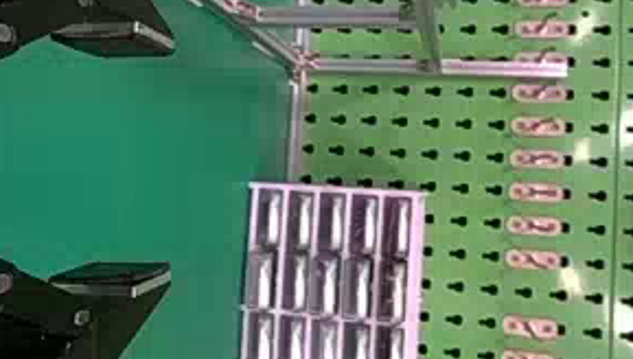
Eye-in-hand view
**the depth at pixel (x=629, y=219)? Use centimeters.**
59.1 cm.

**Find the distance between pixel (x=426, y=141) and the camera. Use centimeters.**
75.4 cm.

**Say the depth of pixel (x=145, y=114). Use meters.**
0.459 m.

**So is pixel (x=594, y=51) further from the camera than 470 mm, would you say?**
Yes.

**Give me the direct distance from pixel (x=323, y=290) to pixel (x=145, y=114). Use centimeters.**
27.9 cm.

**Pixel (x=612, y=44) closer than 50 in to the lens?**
Yes.

